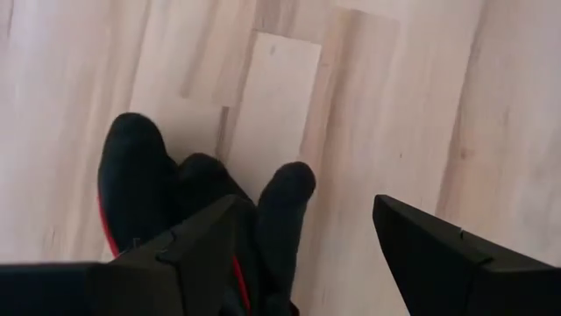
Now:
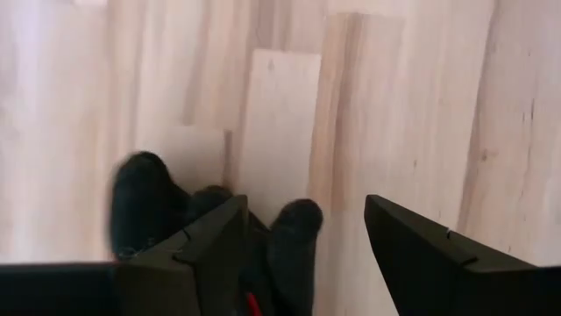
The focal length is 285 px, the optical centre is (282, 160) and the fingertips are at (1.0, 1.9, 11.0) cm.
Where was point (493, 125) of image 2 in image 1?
[472, 127]
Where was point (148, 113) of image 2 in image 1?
[146, 84]
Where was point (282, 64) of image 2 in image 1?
[284, 49]
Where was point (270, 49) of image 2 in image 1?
[274, 34]
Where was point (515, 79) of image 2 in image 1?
[494, 87]
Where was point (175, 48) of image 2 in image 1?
[181, 24]
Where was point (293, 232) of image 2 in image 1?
[286, 191]
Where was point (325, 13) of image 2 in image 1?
[328, 7]
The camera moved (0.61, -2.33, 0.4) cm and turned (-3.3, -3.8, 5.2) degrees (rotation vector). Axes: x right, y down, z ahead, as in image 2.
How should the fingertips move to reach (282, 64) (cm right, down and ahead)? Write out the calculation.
Same point in image 1: (284, 49)
Lens distortion: small
Corrected for the turn = (284, 49) rotated by (3.3, 3.8, -5.2) degrees = (292, 29)
Shift in y = 29 - 64 = -35 px
Pixels from centre = 29 - 160 = -131 px
Depth = (focal length * move down - pixels from centre * move ahead) / shift = (285 * (-2.33) - (-131) * 0.4) / (-35) = (-664.05 - (-52.4)) / (-35) = -611.65 / (-35) = 17.5 cm
Right of the camera = (x - centre x) * depth / focal length = (282 - 282) * 17.5 / 285 = 0.0 cm
Down from the camera = (y - centre y) * depth / focal length = (64 - 160) * 17.5 / 285 = -5.9 cm
Offset = (right, down, depth) - fingertips = (0.0, -5.9, 17.5) - (1.0, 1.9, 11.0) = (-1.0, -7.8, 6.5) cm
If I closed now, would that point be between the fingertips? no
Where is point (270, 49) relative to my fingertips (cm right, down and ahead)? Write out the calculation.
Same point in image 1: (274, 34)
Lens distortion: small
Corrected for the turn = (274, 34) rotated by (3.3, 3.8, -5.2) degrees = (280, 14)
Shift in y = 14 - 49 = -35 px
Pixels from centre = 14 - 160 = -146 px
Depth = (focal length * move down - pixels from centre * move ahead) / shift = (285 * (-2.33) - (-146) * 0.4) / (-35) = (-664.05 - (-58.4)) / (-35) = -605.65 / (-35) = 17.3 cm
Right of the camera = (x - centre x) * depth / focal length = (270 - 282) * 17.3 / 285 = -0.7 cm
Down from the camera = (y - centre y) * depth / focal length = (49 - 160) * 17.3 / 285 = -6.7 cm
Offset = (right, down, depth) - fingertips = (-0.7, -6.7, 17.3) - (1.0, 1.9, 11.0) = (-1.7, -8.6, 6.3) cm
If I closed now, would that point be between the fingertips? no
